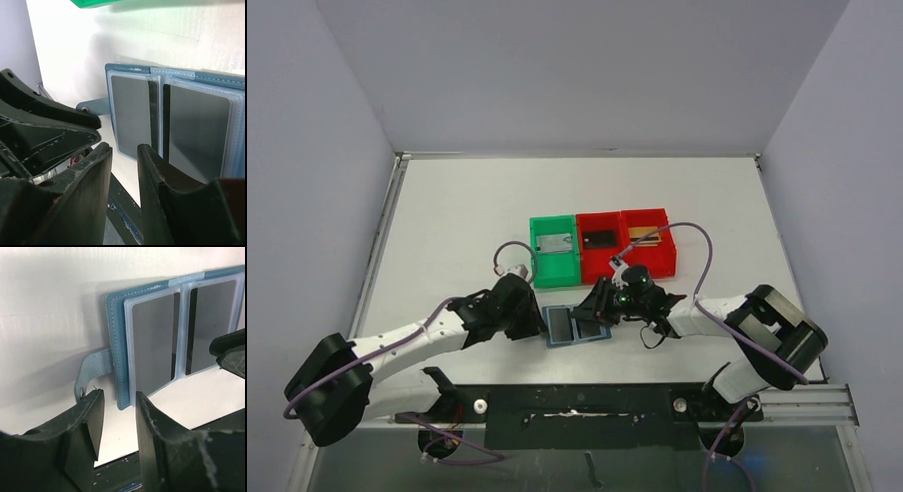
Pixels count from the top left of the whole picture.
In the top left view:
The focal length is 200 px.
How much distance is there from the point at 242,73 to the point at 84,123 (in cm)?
16.5

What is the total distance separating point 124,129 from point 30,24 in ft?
1.735

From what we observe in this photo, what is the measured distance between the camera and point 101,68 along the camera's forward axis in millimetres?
242

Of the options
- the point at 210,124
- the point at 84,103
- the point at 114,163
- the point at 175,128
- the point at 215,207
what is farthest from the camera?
the point at 114,163

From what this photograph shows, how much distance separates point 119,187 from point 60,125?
15.5 cm

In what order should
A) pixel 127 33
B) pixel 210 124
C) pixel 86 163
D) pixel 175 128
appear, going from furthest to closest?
pixel 127 33, pixel 175 128, pixel 210 124, pixel 86 163

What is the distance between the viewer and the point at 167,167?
0.301 feet

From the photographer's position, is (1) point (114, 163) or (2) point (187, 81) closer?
(2) point (187, 81)

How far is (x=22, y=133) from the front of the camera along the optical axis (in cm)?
18.7

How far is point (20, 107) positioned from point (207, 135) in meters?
0.189

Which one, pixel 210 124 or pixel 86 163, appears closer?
pixel 86 163

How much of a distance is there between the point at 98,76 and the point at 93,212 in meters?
0.203

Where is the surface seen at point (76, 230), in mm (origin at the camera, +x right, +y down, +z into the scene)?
(-14, 33, 61)

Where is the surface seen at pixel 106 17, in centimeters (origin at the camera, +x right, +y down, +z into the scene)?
(-1.7, -10.6, 20.3)

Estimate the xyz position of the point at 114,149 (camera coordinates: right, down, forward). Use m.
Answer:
(-0.011, 0.037, 0.279)

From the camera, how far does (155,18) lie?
0.145 meters

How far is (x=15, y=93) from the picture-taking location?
0.687 ft

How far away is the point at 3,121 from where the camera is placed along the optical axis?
0.177 metres

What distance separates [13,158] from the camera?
0.188 m

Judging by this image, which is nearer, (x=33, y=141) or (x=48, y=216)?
(x=48, y=216)

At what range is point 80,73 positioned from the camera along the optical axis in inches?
12.23

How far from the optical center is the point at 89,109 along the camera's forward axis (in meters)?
0.233

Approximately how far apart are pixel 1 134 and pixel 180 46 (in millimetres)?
164
